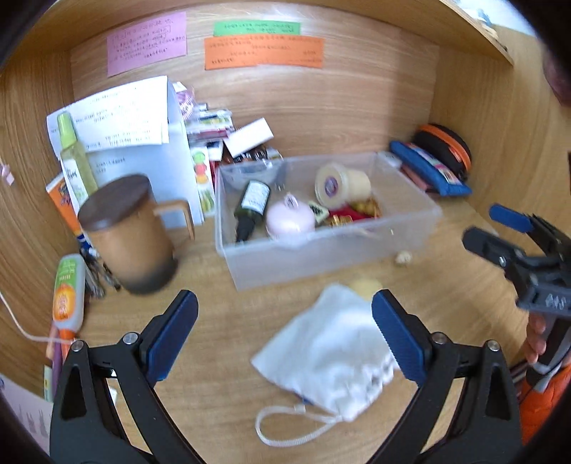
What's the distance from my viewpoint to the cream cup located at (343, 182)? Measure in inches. 11.1
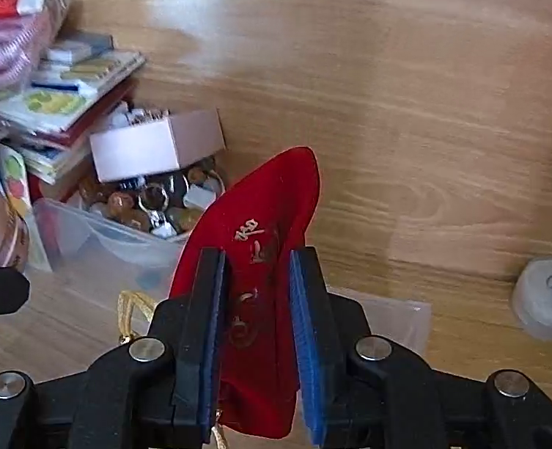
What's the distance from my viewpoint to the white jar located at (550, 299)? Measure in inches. 11.6
